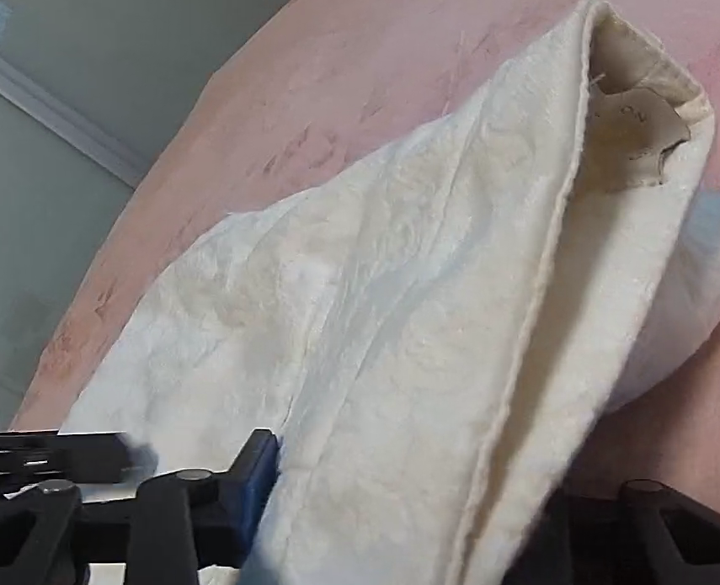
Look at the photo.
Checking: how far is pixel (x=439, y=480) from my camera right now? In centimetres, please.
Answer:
The camera is separated from pixel (x=439, y=480) by 7.8 cm.
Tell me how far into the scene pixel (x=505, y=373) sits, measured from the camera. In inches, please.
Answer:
From the viewpoint of this photo, pixel (x=505, y=373) is 3.1 in away.
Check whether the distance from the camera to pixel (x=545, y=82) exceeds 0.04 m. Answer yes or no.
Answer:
Yes
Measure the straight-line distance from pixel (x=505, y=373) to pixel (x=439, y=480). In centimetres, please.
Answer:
Pixel (x=505, y=373) and pixel (x=439, y=480) sit about 1.6 cm from each other.
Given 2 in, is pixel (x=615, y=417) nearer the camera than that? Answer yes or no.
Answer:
No
